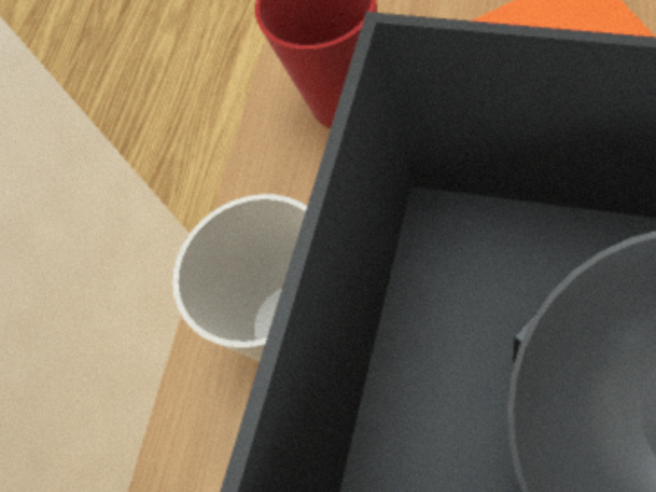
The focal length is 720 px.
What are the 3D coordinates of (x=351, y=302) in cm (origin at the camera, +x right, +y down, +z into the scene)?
(1.3, 3.0, 38.8)

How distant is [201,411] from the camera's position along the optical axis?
0.468m

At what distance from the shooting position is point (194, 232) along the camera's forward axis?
409mm

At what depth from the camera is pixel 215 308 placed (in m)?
0.433

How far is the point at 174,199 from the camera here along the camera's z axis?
4.739 ft

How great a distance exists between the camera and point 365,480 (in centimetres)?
42.5

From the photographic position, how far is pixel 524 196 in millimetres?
471

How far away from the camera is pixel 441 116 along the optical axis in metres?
0.412

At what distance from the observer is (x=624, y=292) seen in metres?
0.359

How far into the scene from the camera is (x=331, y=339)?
36.1 centimetres
